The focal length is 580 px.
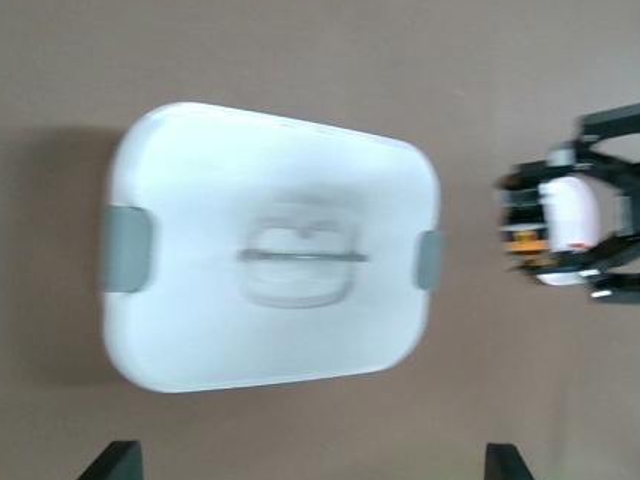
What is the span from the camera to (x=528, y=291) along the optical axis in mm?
953

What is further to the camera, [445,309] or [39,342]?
[445,309]

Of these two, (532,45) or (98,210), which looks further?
(532,45)

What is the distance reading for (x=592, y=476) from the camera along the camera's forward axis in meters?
1.133

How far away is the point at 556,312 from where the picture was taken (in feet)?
3.297

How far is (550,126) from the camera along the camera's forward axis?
0.937 m

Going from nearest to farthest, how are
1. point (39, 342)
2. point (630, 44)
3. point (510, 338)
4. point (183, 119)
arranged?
point (183, 119) < point (39, 342) < point (510, 338) < point (630, 44)

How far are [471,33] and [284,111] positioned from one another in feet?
1.078

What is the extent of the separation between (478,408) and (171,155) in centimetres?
68.3

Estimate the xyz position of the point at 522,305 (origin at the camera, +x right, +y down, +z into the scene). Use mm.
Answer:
(338, 109, 950)

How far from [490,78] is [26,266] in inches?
25.99

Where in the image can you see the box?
[195, 309]

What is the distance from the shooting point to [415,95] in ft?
2.556

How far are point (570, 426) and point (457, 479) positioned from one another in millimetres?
302

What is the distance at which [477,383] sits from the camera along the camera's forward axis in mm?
910

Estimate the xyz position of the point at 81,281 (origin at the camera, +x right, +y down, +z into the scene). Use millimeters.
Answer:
(-233, 41, 579)

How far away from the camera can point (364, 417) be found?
79.1 centimetres

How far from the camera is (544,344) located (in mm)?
996
